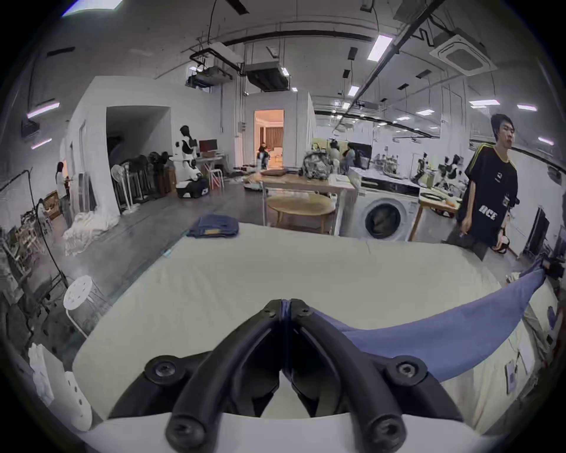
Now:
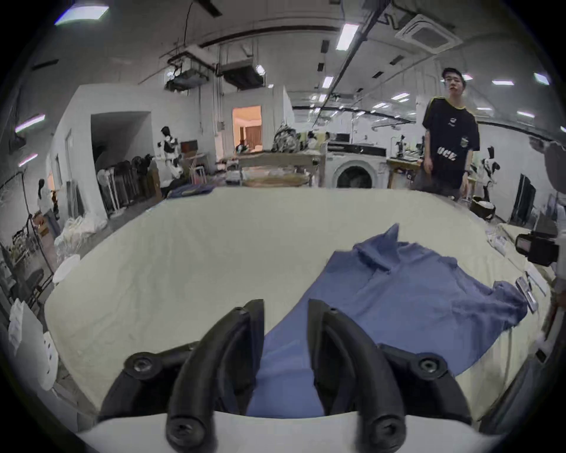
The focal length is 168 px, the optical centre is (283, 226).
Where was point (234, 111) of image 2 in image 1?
[256, 113]
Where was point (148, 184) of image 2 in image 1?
[163, 181]
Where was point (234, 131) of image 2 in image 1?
[255, 133]
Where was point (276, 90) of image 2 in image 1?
[300, 95]
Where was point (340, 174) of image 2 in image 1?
[370, 210]
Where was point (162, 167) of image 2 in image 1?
[180, 167]
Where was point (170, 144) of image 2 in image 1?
[189, 144]
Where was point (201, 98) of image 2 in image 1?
[223, 96]
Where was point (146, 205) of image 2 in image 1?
[161, 206]
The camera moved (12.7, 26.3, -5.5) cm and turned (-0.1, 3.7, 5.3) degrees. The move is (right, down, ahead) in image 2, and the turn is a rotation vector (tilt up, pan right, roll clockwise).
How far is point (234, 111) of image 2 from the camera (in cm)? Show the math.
In image 1: (256, 113)
Lens distortion: too large to triangulate
Depth: about 529.8 cm
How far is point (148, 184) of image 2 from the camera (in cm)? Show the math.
In image 1: (163, 181)
Lens distortion: too large to triangulate
Depth: about 337.1 cm
